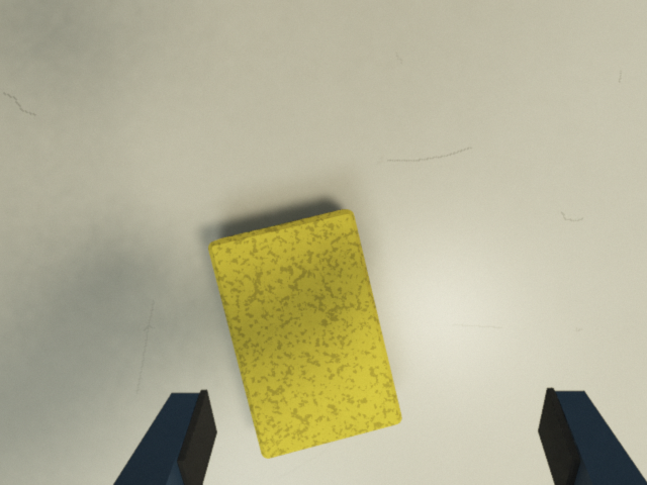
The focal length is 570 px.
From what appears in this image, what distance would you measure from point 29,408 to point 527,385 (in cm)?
23.1

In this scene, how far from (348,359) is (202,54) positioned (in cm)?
14.9

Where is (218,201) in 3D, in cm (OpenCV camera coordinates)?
(-4.7, -1.9, 26.0)

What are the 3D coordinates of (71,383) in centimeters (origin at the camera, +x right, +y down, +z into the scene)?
(-11.4, 6.4, 26.4)

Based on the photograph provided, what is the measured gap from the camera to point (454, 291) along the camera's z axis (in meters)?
0.266

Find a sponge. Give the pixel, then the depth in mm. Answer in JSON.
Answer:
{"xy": [305, 332], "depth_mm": 237}

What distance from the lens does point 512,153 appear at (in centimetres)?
26.3

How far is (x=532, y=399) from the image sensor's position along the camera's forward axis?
0.270 meters

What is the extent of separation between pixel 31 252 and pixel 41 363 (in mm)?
50

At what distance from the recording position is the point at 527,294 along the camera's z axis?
0.267 meters

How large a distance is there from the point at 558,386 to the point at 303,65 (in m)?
0.195

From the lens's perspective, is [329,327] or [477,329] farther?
[477,329]

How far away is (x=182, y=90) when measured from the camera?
0.844ft

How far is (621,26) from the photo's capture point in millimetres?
260

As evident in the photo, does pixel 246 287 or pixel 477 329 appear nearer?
pixel 246 287

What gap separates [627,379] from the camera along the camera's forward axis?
271 millimetres

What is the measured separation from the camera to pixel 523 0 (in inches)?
10.18
